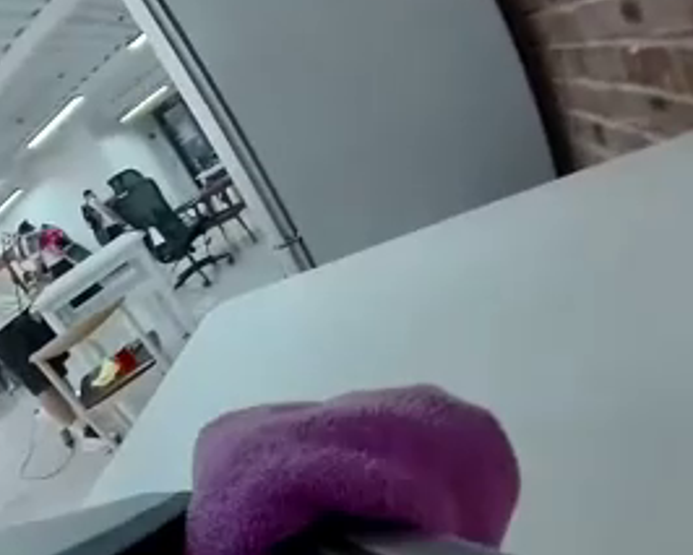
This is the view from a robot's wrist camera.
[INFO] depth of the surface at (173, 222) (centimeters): 280
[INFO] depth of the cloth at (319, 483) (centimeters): 8
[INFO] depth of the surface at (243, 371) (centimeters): 33
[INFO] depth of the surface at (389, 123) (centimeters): 70
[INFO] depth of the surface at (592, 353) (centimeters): 21
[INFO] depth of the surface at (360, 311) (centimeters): 34
